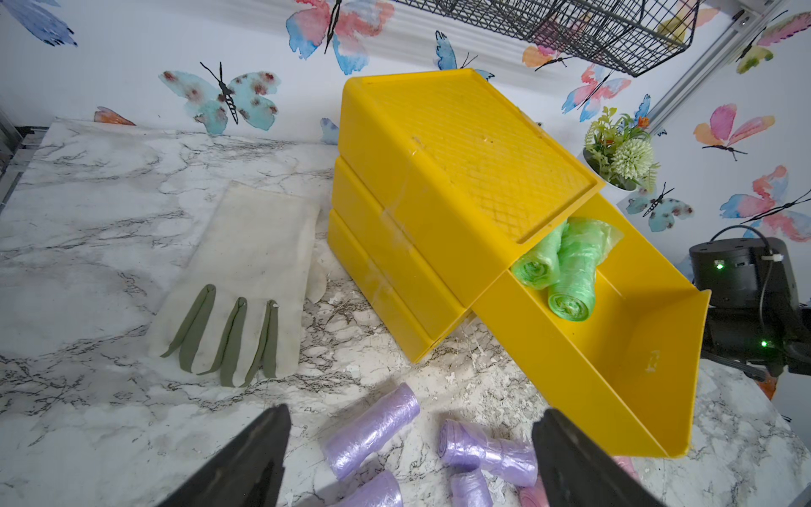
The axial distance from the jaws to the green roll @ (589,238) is 18.1cm.
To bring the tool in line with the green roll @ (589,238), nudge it right.
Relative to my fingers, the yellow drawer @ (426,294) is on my right.
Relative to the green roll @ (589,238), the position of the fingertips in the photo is lower.
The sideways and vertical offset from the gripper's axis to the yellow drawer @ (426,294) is 1.6cm to the right and 6.3cm down.
